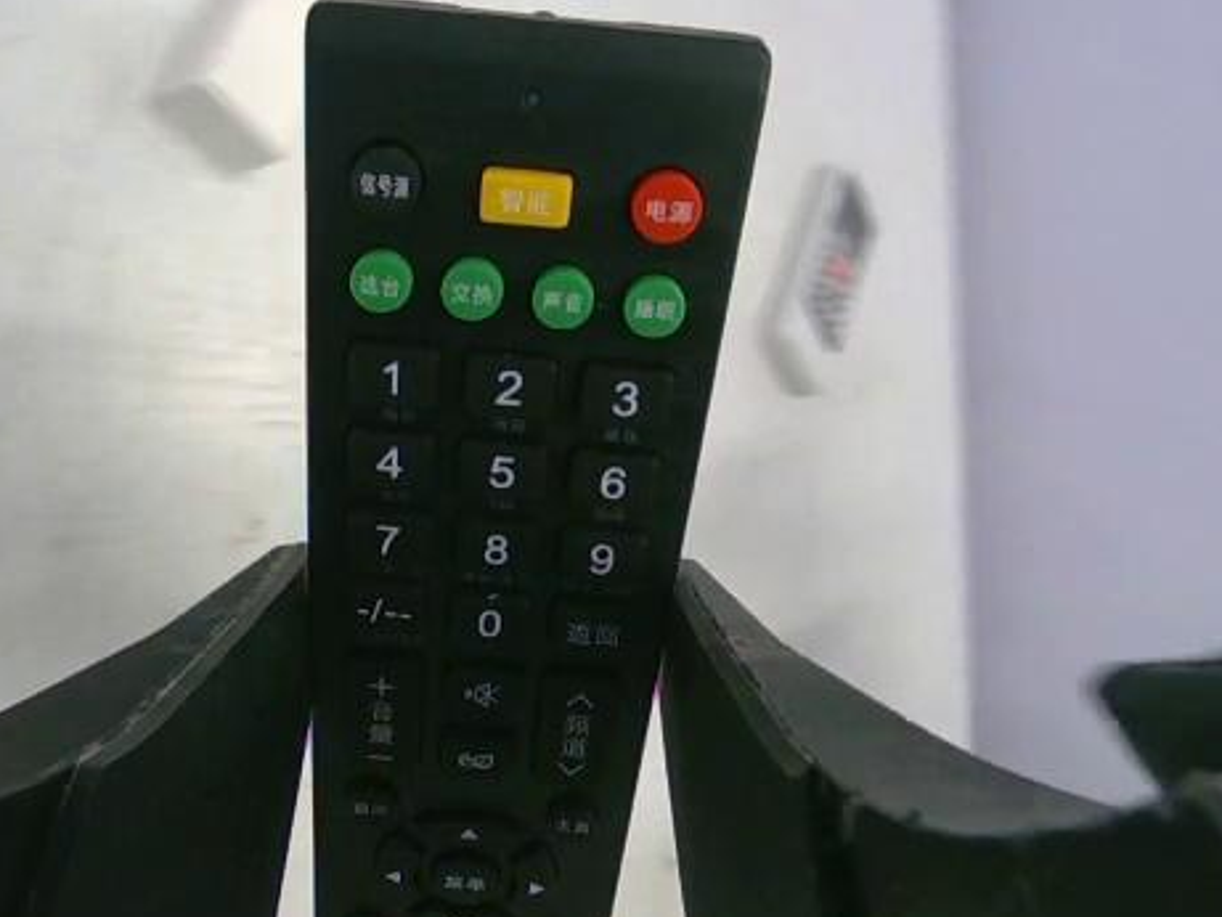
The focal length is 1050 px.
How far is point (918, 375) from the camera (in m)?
0.702
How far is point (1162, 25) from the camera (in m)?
0.710
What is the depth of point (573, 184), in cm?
11.0
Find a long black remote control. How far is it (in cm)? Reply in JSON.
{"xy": [528, 181], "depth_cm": 11.0}
